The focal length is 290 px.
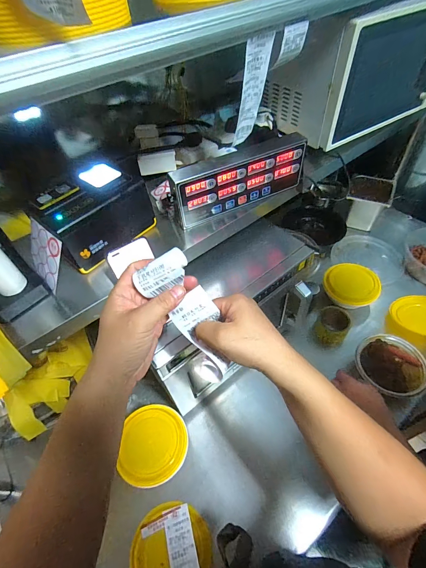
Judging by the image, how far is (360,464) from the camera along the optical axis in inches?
11.57

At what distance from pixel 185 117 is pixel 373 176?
28.83 inches

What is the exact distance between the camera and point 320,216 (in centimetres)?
113.8

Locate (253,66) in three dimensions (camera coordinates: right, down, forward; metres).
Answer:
(0.061, -0.328, 0.433)

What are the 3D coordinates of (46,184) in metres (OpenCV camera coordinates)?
(-0.543, -0.324, 0.936)

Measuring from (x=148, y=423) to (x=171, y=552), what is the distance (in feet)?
0.792

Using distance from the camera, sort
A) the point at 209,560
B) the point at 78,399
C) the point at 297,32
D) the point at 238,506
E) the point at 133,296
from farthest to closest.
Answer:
the point at 238,506, the point at 209,560, the point at 297,32, the point at 133,296, the point at 78,399

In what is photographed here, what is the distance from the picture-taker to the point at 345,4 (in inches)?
19.62

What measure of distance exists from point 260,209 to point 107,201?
0.332 meters

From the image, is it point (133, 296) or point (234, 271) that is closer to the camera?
point (133, 296)

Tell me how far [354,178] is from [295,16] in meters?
0.834

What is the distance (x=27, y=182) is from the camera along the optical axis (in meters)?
0.902

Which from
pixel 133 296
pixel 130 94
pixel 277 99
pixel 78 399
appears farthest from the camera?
pixel 130 94

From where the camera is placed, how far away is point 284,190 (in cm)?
65.7

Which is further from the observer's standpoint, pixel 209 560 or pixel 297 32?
pixel 209 560

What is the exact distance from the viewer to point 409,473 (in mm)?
292

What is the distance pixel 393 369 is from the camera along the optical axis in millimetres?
750

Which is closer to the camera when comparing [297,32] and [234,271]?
[297,32]

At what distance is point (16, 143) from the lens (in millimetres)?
849

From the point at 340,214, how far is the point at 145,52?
97.7cm

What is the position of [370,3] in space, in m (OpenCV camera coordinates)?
(0.294, -0.524, 0.537)

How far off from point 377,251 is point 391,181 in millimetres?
264

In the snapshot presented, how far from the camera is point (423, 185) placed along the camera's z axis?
1.144m
